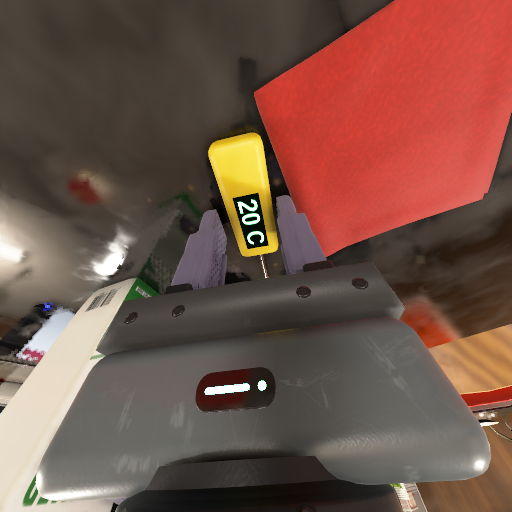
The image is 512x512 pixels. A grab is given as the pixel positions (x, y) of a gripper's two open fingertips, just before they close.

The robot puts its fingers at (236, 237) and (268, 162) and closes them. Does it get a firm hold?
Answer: No

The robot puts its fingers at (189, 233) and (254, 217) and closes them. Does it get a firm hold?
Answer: No

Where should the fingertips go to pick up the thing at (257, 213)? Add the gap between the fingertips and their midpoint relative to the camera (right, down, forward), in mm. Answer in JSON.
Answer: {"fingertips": [[215, 209], [286, 194]], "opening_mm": 56, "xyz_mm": [-4, -41, 146]}

